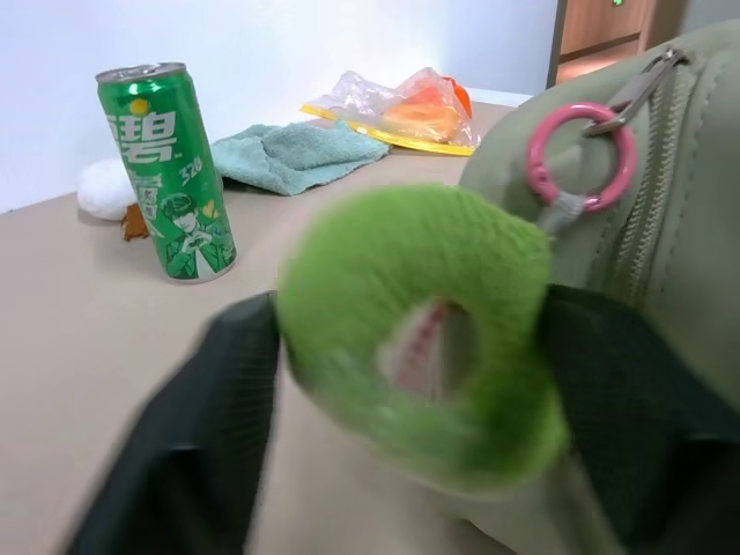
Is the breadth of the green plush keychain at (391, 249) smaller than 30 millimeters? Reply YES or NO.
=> NO
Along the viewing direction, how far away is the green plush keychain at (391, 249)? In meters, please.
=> 0.091 meters
